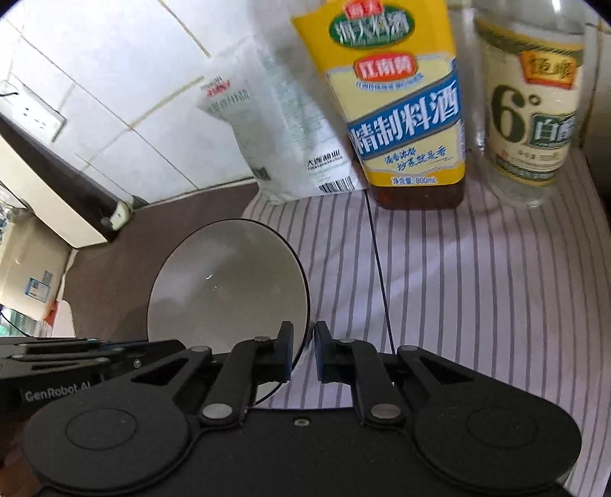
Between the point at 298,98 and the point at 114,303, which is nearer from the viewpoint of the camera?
the point at 298,98

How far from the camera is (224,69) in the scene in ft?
0.551

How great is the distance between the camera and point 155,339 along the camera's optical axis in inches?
6.40

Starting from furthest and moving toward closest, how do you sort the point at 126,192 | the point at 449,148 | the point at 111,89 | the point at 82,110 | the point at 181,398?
the point at 126,192
the point at 82,110
the point at 111,89
the point at 449,148
the point at 181,398

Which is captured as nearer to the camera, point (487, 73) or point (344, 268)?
point (487, 73)

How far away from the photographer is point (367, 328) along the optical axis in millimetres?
182

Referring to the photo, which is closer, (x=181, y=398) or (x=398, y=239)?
(x=181, y=398)

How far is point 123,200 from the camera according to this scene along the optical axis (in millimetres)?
412

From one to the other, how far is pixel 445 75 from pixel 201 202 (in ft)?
0.971

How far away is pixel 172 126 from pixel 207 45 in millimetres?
111

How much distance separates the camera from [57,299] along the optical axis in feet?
1.660

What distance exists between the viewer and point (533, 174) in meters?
0.126

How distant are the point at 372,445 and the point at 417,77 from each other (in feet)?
0.456

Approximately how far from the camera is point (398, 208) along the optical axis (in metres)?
0.202

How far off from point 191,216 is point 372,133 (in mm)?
248

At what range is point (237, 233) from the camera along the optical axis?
6.42 inches

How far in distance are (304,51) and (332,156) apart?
8.0 centimetres

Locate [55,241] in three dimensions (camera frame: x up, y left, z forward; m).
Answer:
(0.061, 0.617, 0.521)

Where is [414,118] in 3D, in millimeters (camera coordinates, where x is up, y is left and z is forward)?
(76, -58, 125)

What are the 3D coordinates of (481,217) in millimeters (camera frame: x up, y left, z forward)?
(34, -128, 173)

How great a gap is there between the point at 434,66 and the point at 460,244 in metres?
0.120

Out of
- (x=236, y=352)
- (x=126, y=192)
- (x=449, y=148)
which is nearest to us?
(x=236, y=352)

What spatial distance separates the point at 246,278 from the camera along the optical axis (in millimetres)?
171
